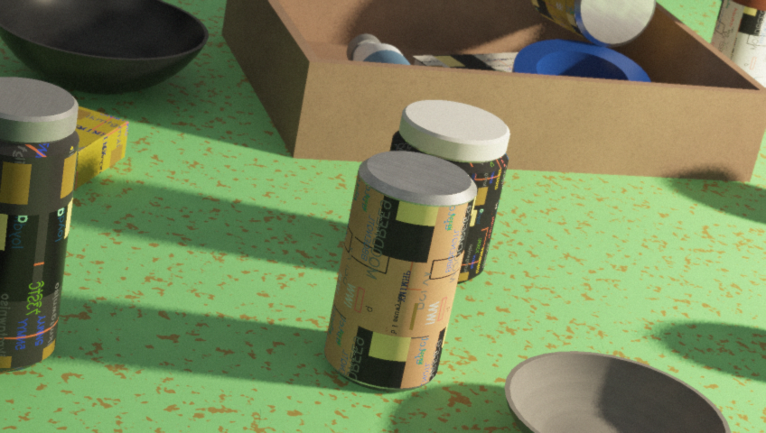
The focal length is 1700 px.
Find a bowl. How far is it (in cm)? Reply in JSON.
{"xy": [102, 38], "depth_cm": 135.7}
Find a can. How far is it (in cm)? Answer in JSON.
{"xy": [399, 270], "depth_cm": 91.4}
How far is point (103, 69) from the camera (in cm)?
122.9
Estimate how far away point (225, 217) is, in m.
1.120
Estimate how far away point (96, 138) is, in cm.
113.0
